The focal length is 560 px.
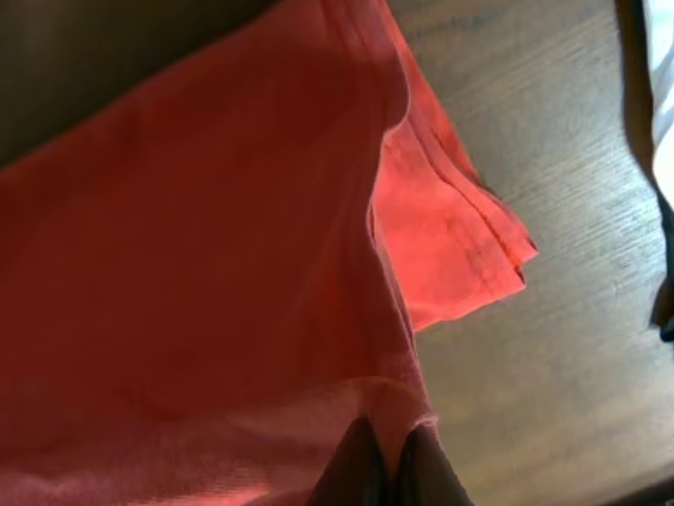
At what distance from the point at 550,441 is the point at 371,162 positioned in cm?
21.4

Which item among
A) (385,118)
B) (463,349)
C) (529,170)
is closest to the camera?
(385,118)

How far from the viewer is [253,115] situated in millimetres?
220

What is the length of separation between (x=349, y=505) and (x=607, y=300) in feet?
0.81

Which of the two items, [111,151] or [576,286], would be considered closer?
[111,151]

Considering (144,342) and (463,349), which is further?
(463,349)

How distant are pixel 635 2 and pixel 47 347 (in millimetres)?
281

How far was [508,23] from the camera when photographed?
207 millimetres

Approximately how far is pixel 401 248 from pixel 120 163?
0.12 m

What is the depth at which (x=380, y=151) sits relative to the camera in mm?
214

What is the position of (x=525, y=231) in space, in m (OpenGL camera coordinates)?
(0.087, 0.010, -0.251)

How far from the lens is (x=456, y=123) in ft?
0.75

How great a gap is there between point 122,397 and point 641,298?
25.0 cm

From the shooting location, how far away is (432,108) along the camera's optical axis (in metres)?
0.22

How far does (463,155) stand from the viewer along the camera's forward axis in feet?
0.77

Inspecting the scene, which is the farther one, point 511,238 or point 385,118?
point 511,238

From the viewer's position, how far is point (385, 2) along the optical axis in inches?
7.88

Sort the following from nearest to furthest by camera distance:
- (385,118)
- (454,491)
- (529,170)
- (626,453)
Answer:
1. (454,491)
2. (385,118)
3. (529,170)
4. (626,453)

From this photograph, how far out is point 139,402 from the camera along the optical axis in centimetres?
25.3

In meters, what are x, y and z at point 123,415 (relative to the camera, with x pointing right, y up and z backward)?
(-0.092, -0.070, -0.254)

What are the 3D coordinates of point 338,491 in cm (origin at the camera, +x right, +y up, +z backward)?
(0.0, -2.8, -6.7)

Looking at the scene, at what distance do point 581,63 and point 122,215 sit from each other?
0.643ft

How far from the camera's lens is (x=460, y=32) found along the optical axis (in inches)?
8.25
